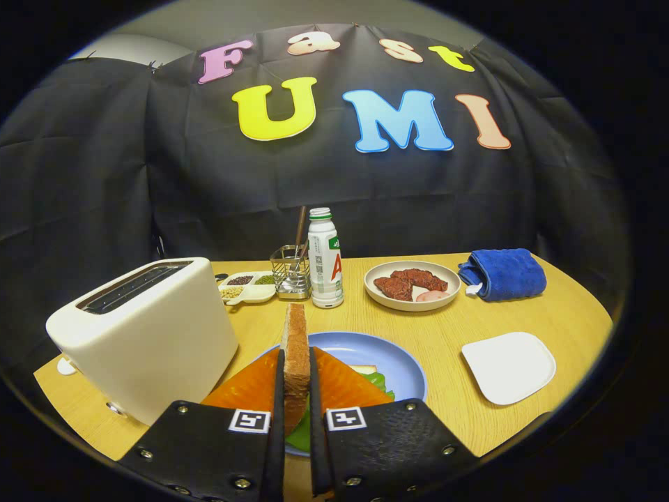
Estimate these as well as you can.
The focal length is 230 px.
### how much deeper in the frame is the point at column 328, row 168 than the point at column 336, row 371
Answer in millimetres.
563mm

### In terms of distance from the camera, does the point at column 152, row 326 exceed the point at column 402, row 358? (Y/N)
N

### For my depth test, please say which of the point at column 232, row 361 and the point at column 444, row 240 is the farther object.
The point at column 444, row 240

